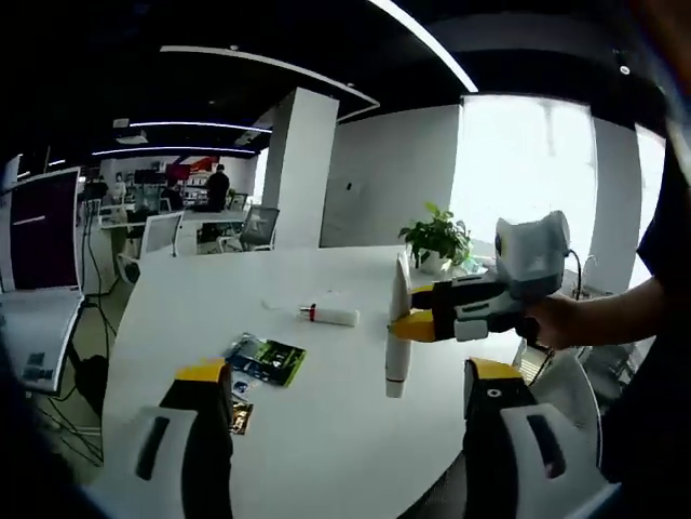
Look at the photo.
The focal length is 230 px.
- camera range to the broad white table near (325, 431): 0.270 metres
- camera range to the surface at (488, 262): 1.558 metres
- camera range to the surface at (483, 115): 1.994 metres
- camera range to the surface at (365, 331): 0.571 metres
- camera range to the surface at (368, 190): 3.490 metres
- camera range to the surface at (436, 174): 2.590 metres
